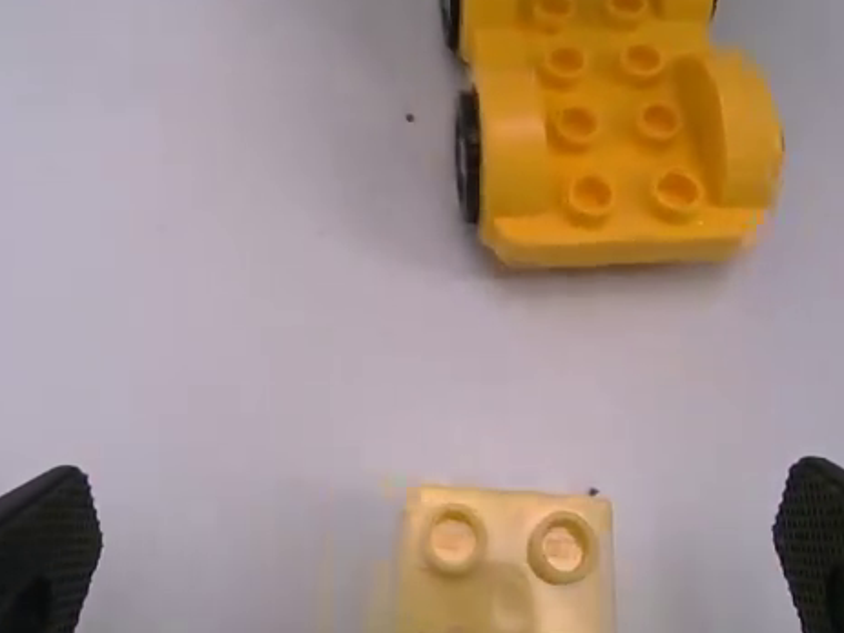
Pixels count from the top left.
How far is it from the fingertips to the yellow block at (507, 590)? 1.9 centimeters
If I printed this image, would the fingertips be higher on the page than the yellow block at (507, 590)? yes
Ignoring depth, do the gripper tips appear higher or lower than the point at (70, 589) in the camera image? higher
